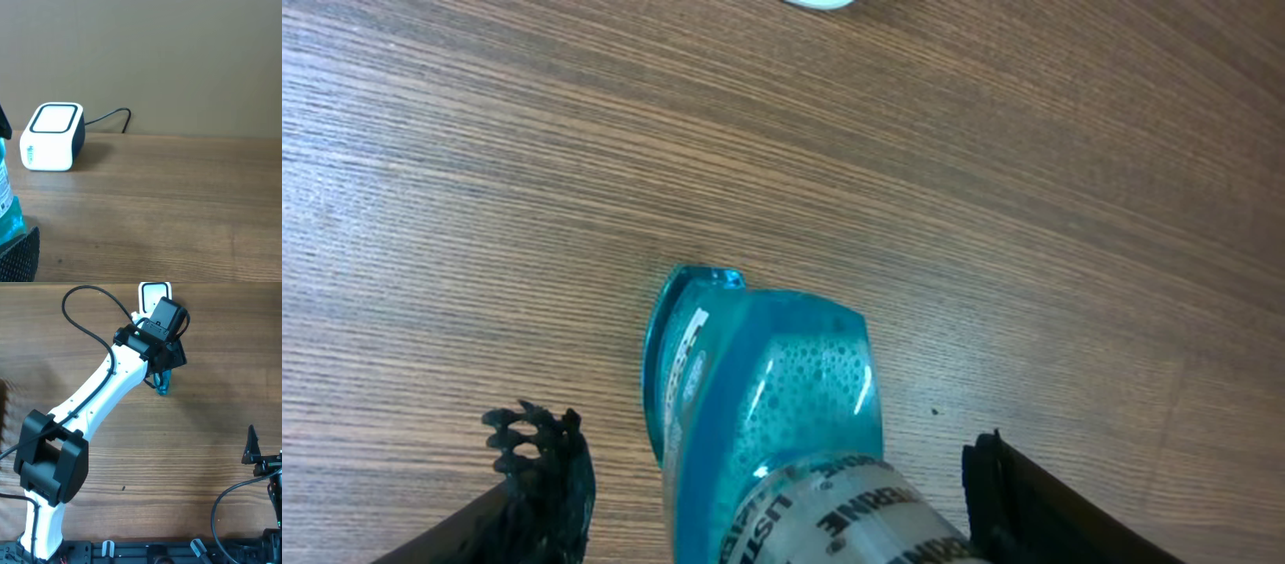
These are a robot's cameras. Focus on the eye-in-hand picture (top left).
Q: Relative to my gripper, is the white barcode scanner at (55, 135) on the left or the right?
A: left
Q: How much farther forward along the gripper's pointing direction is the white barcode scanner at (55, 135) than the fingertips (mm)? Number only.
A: 365
